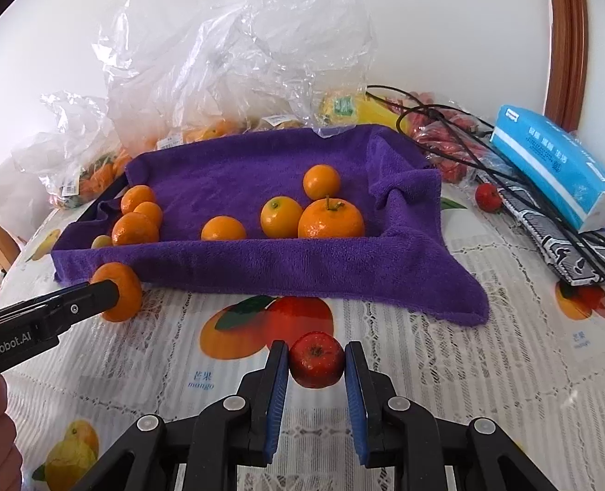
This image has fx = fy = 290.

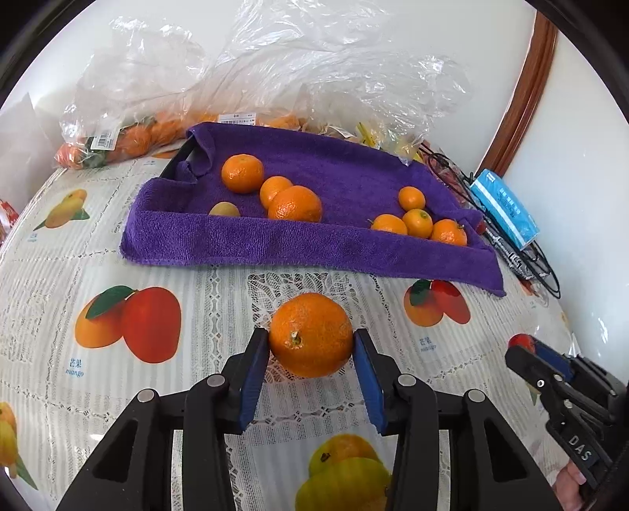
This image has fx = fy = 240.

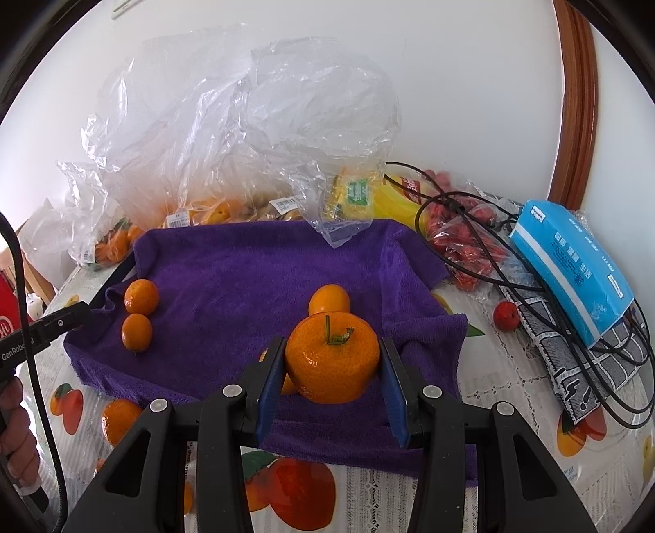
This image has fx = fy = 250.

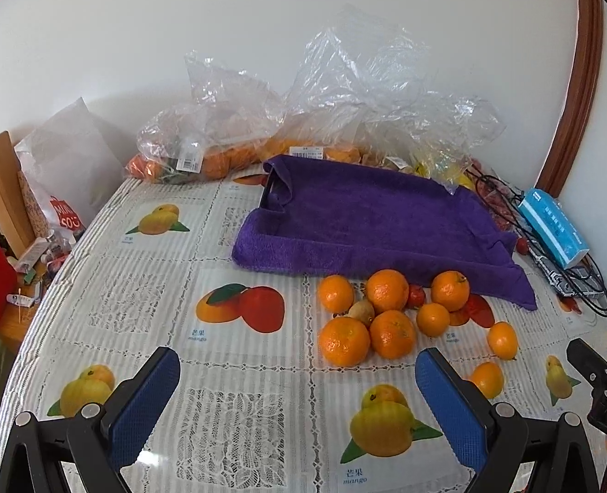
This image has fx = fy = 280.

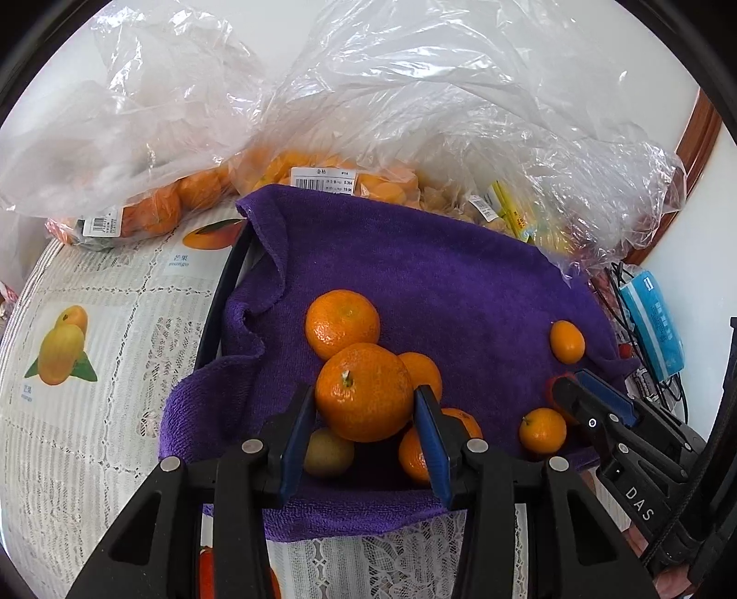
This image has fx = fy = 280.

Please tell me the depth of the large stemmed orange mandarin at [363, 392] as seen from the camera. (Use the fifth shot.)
10.2 cm
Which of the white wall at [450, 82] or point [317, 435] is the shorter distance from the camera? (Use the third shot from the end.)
point [317, 435]
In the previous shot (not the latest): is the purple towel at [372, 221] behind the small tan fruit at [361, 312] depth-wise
yes
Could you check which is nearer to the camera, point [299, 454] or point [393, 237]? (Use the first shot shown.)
point [299, 454]
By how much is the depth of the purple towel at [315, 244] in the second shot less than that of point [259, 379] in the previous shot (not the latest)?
4.2 cm
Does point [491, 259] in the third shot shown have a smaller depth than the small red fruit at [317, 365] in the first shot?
no
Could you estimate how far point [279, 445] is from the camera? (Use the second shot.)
9.9 cm
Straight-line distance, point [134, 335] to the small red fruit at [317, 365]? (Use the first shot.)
14.5 cm
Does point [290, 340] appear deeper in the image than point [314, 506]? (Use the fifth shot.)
yes
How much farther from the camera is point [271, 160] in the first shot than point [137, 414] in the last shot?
21.7 cm
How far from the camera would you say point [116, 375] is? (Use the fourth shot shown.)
18.1 cm
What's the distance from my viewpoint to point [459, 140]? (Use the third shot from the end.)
32.0 cm
